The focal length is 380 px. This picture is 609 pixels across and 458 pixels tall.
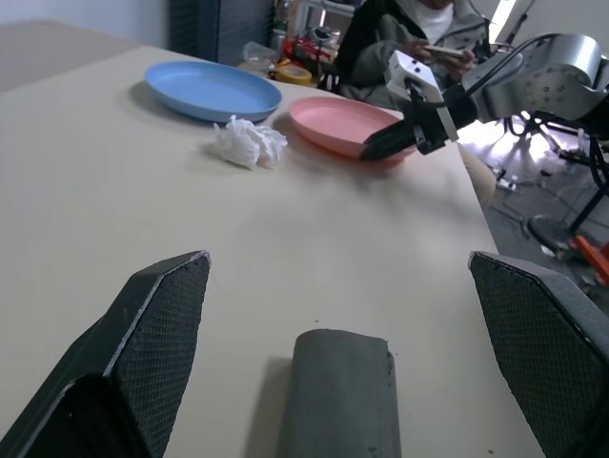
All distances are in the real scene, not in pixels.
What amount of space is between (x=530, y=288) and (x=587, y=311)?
1.1 centimetres

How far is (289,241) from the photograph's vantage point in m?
0.329

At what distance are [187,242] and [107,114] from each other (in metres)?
0.261

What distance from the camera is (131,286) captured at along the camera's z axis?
7.4cm

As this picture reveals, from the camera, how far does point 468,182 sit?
1.689 ft

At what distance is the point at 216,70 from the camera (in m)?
0.615

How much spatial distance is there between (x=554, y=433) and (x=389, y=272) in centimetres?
25.8

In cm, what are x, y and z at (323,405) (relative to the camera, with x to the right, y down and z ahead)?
(0.9, 8.7, 18.5)

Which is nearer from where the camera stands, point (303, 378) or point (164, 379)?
point (164, 379)

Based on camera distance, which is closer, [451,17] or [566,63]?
[566,63]

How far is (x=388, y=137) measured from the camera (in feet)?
1.494

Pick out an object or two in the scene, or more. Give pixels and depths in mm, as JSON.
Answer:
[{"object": "person", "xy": [418, 20], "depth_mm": 1167}]

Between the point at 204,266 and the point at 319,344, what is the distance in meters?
0.129

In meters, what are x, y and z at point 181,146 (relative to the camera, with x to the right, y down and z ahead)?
(-0.139, -0.093, 0.429)

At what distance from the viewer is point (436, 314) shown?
0.292 metres

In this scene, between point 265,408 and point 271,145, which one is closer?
point 265,408

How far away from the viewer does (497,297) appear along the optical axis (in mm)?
87

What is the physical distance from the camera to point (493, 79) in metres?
0.406
